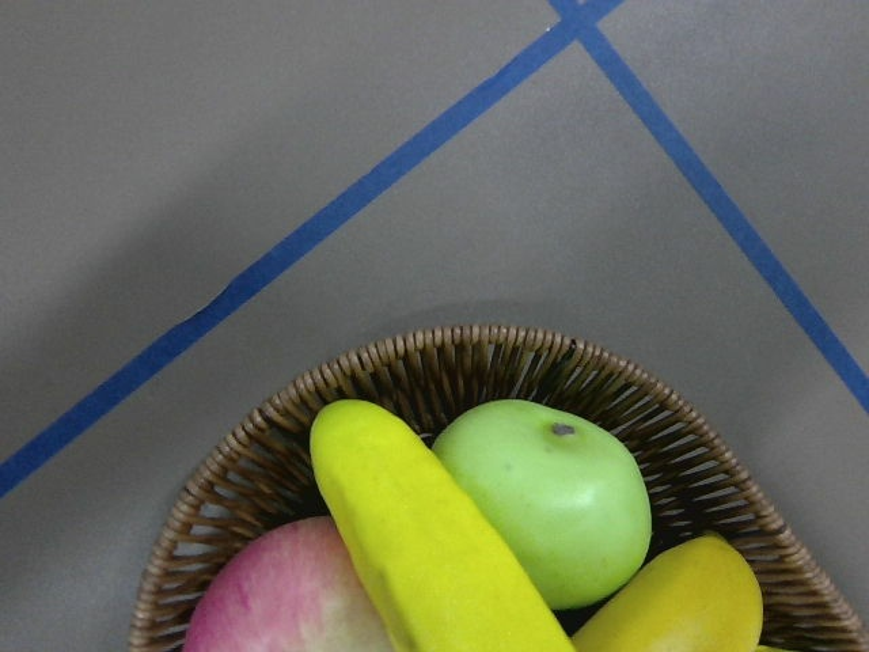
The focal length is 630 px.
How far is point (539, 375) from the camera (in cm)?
23.0
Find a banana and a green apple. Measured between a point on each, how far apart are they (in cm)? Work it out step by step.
Banana: at (448, 587), depth ~ 14.9 cm
Green apple: at (550, 478), depth ~ 19.3 cm
Offset in the image plane ~ 3.6 cm
Depth offset = 19.3 - 14.9 = 4.4 cm
Straight-line distance = sqrt(offset in the image plane**2 + depth offset**2) = sqrt(3.6**2 + 4.4**2) = 5.7 cm
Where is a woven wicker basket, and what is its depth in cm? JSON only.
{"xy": [251, 485], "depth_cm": 22.5}
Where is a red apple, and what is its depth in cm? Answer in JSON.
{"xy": [288, 594], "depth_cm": 17.7}
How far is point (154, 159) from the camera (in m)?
0.244
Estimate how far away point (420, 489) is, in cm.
17.0
